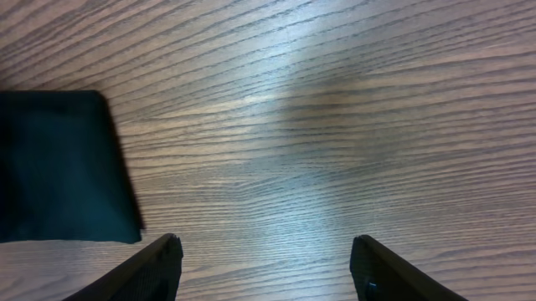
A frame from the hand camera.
How far ahead along the tool axis is the black fabric at (68, 201) from the TCP? No need to be exact. Reply in plain English.
Answer:
The black fabric at (68, 201): 15 cm.
teleop check: sideways distance from claw to the black fabric at (68, 201)? No need to be exact. Reply in plain English.
Answer:
Around 20 cm to the left.
